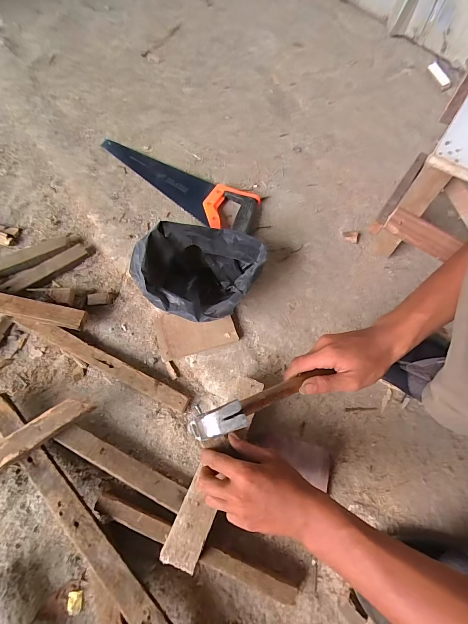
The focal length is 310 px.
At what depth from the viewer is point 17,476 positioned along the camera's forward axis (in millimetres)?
445

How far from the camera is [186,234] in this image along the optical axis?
496 millimetres

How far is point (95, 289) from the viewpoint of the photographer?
22.66 inches

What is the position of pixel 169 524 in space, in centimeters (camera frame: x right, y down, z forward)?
(-8.5, 28.0, 41.1)

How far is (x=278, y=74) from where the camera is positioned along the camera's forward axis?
0.867 metres

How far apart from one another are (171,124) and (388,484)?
0.853m

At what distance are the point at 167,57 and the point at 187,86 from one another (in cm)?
13.1

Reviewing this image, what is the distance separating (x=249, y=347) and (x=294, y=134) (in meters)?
0.555

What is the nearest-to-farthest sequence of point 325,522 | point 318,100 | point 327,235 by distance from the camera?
point 325,522, point 327,235, point 318,100

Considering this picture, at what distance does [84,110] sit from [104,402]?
720 millimetres

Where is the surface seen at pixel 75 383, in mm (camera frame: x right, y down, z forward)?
(-260, 118, 513)

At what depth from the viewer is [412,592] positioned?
25.1cm

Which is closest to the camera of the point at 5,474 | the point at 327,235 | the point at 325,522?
the point at 325,522

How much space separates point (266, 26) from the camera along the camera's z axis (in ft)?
2.992

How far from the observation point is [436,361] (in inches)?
18.92

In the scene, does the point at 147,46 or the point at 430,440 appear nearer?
the point at 430,440

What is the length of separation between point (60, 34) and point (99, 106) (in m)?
0.331

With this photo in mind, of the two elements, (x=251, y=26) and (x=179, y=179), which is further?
(x=251, y=26)

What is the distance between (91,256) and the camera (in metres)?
0.600

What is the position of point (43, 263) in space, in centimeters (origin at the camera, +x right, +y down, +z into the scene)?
(-34.7, -8.9, 56.8)

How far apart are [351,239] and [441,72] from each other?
695 mm

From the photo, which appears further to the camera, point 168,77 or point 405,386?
point 168,77

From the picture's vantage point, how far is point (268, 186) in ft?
2.258
